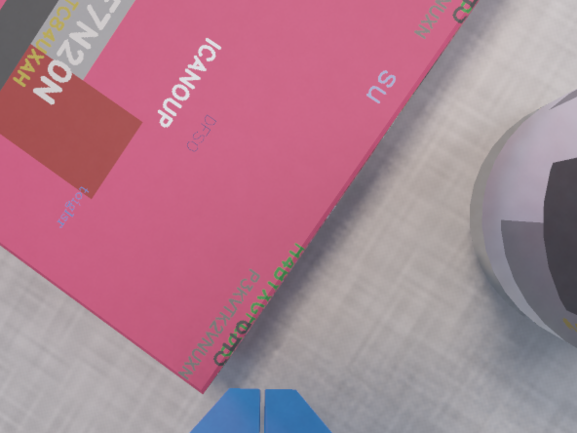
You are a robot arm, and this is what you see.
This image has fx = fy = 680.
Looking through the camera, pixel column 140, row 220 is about 138 millimetres away.
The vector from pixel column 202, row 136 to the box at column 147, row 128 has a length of 11 millimetres.
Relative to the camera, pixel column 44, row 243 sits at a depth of 140 millimetres.
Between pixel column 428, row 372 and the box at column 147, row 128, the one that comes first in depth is the box at column 147, row 128.
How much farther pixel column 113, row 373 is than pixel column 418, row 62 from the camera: 40 millimetres.
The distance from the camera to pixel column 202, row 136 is 137 millimetres.
